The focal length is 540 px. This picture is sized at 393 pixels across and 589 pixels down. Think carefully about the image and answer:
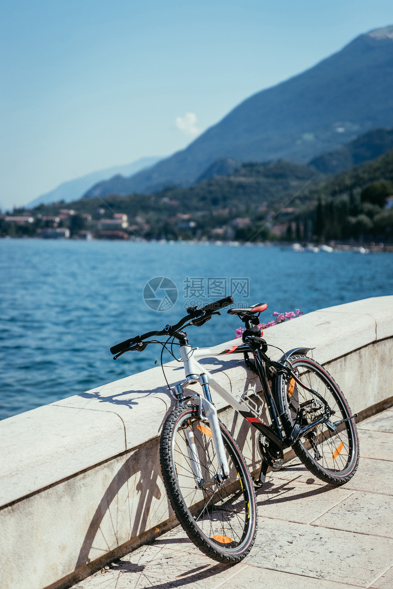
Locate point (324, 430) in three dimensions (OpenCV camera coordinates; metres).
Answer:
(0.95, 1.01, 4.03)

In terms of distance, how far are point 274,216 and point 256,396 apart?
1.30m

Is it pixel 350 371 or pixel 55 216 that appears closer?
pixel 350 371

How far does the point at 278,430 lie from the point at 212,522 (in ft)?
2.20

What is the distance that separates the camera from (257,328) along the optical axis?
11.5 ft

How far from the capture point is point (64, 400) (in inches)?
120

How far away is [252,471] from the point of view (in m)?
3.79

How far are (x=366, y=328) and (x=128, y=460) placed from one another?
2819 millimetres

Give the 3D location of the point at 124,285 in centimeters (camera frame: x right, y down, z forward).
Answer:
(-709, -87, 5328)

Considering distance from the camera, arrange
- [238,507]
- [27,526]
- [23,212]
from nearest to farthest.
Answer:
[27,526]
[238,507]
[23,212]

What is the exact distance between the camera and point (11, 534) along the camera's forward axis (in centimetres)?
216

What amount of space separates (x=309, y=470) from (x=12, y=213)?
47.5m

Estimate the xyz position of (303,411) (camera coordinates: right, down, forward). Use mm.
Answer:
(707, 777, 3607)

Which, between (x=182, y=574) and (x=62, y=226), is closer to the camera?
(x=182, y=574)

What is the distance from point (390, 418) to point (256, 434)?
6.18 ft

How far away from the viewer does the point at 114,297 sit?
1697 inches

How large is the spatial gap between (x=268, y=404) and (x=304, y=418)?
33cm

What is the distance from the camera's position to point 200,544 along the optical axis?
2.52 meters

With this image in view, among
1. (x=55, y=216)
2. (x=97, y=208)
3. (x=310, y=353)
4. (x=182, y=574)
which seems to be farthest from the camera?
(x=55, y=216)

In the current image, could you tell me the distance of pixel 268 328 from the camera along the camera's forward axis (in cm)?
499

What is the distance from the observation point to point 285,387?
349 cm

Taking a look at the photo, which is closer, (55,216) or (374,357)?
(374,357)

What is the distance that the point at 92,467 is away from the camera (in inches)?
99.7
